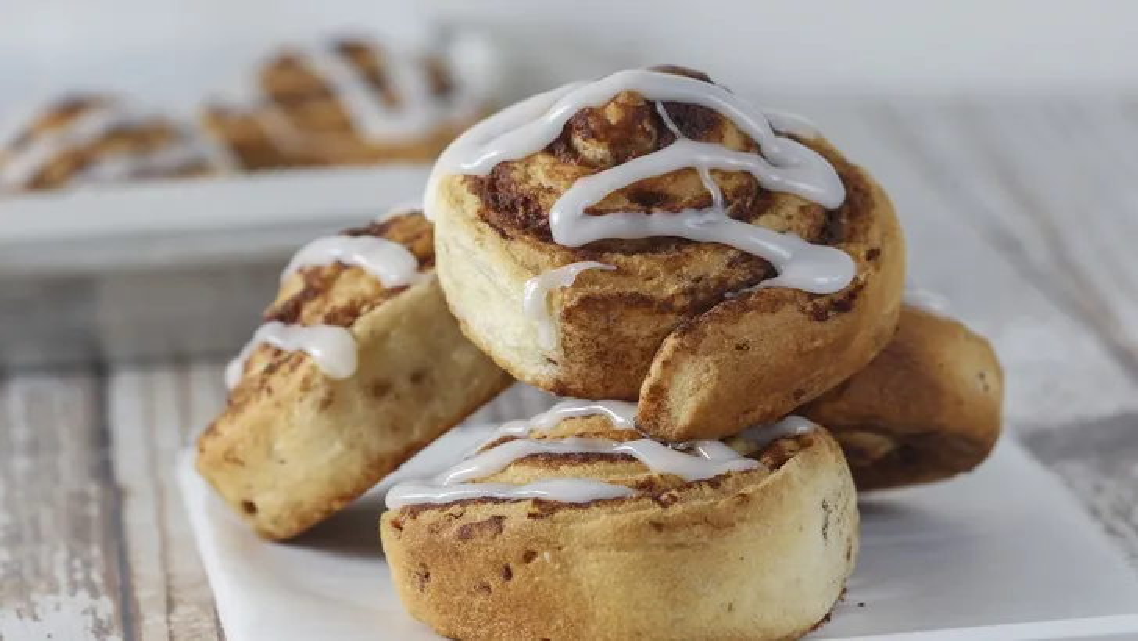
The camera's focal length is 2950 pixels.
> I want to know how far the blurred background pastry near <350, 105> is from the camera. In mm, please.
It's about 780 mm away.
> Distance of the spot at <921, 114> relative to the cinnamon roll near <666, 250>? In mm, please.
That's roughly 495 mm.
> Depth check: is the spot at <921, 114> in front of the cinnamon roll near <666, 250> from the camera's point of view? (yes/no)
no
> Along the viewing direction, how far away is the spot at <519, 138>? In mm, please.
Depth: 446 mm.
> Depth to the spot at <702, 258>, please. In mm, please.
About 430 mm.
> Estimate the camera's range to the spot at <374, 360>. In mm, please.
Looks like 461 mm.
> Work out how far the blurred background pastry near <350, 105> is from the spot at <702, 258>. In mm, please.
Just about 362 mm.
